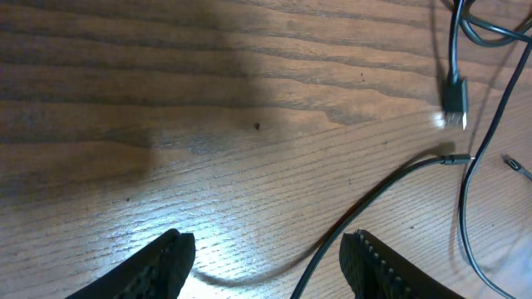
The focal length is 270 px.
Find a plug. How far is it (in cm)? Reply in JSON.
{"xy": [455, 103], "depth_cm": 20.8}
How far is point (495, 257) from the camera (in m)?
0.280
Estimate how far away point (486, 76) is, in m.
0.229
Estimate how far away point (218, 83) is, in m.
0.127
